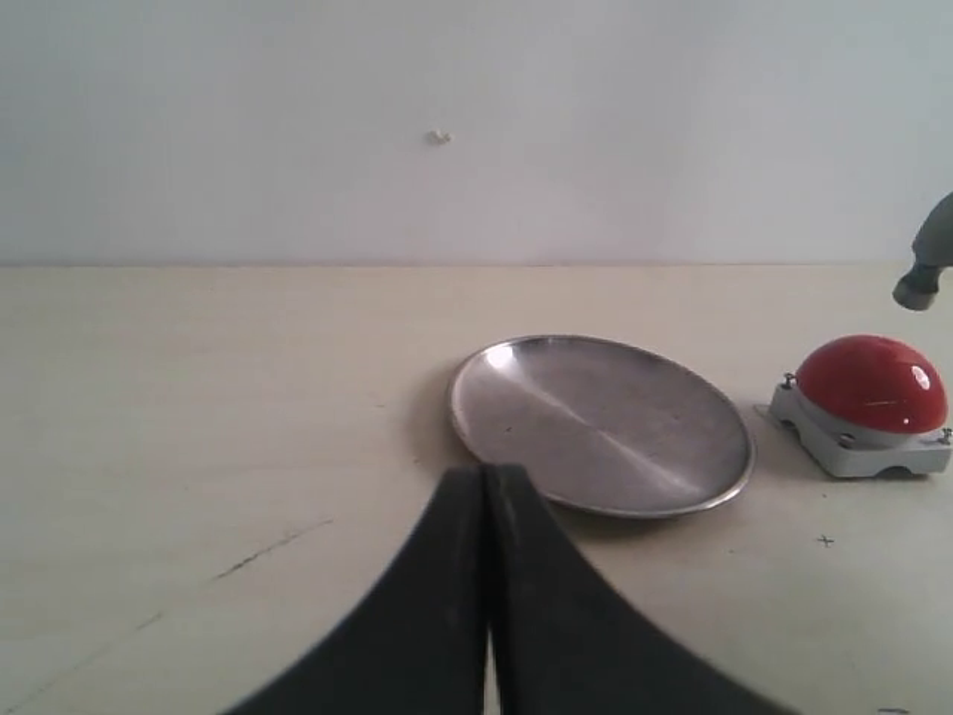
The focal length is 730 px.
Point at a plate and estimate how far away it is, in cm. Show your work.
Pixel: (620, 432)
Edge pixels: (449, 388), (753, 464)
Apparent size = √((753 - 449)² + (464 - 388)²) = 313 px
Real size ≈ 19.7 cm
Depth = focal length · real size / apparent size = 730 · 19.7 / 313 = 45.9 cm
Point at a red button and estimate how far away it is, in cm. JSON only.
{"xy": [871, 380], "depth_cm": 46.8}
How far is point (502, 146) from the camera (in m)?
0.675
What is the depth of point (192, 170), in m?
0.628
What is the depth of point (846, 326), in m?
0.679
